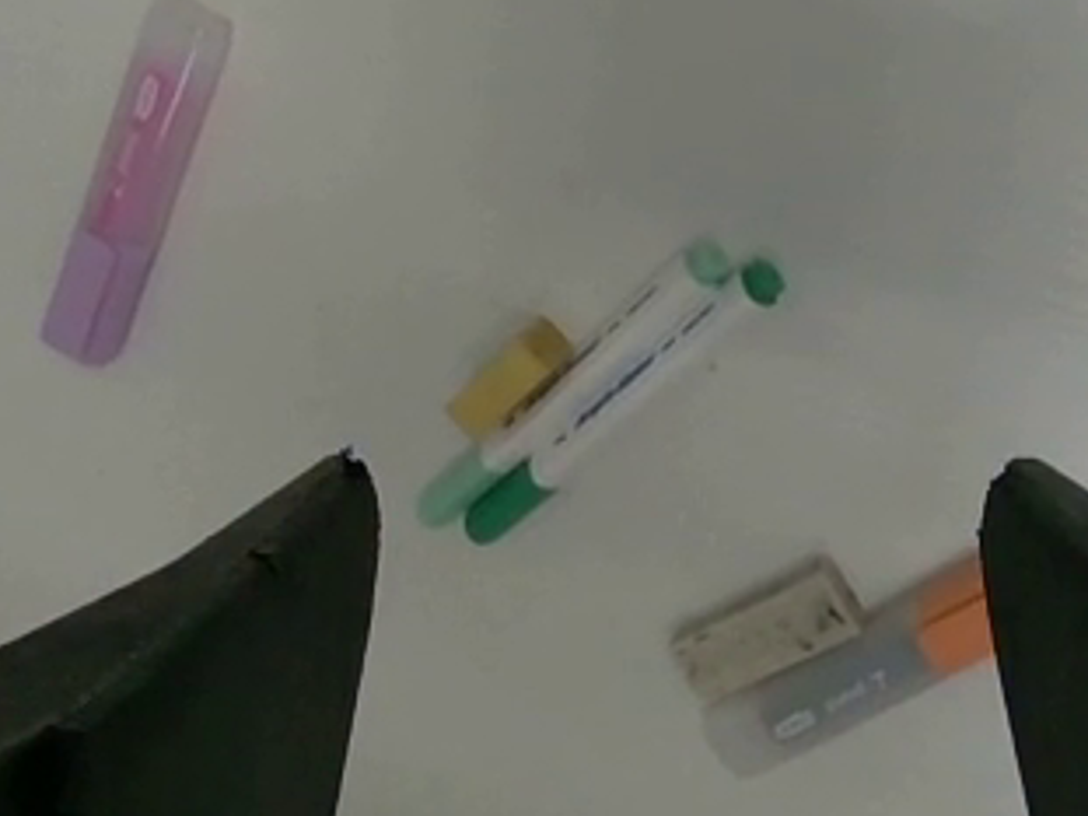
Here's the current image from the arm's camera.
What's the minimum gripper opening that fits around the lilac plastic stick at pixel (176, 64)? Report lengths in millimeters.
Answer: The estimated width of the lilac plastic stick at pixel (176, 64) is 25 mm.
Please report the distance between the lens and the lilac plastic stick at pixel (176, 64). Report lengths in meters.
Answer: The camera sees the lilac plastic stick at pixel (176, 64) at a depth of 0.387 m.
